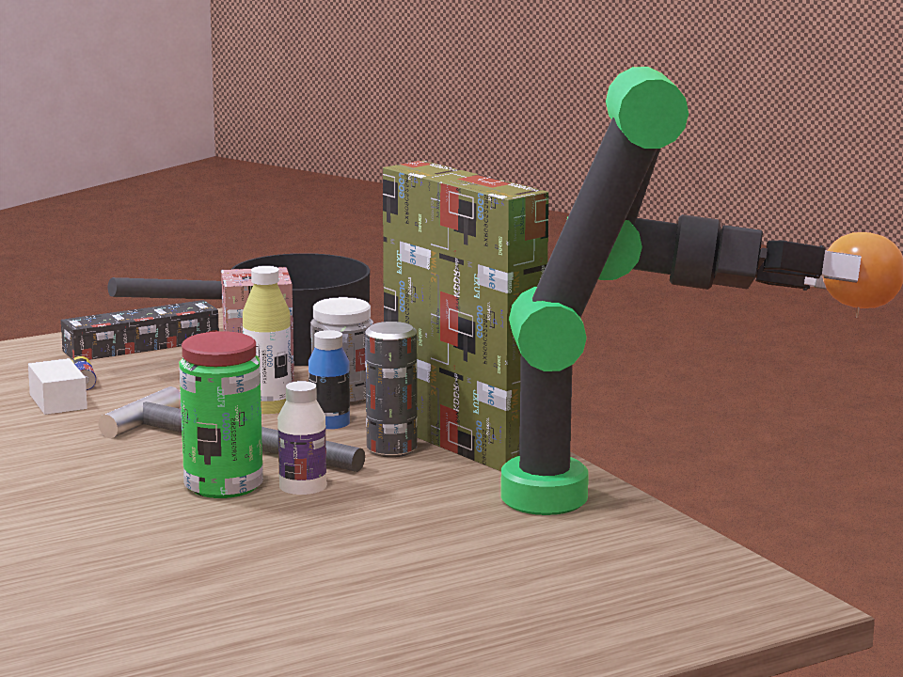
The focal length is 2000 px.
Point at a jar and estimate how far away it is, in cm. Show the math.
Position in the image: (221, 415)
Opposite edges: (218, 332), (223, 497)
Size in pixels = √((223 − 218)² + (497 − 332)²) = 165 px
Actual size ≈ 16.2 cm
Distance = focal length × actual size / size in pixels = 2000 × 16.2 / 165 = 196.4 cm
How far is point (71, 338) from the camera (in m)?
2.382
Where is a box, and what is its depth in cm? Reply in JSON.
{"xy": [57, 386], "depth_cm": 219.7}
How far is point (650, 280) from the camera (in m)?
5.092
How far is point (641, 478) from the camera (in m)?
3.758
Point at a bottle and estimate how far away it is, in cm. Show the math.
Position in the image: (269, 336)
Opposite edges: (265, 266), (268, 413)
Size in pixels = √((268 − 265)² + (413 − 266)²) = 147 px
Actual size ≈ 16.3 cm
Distance = focal length × actual size / size in pixels = 2000 × 16.3 / 147 = 221.8 cm
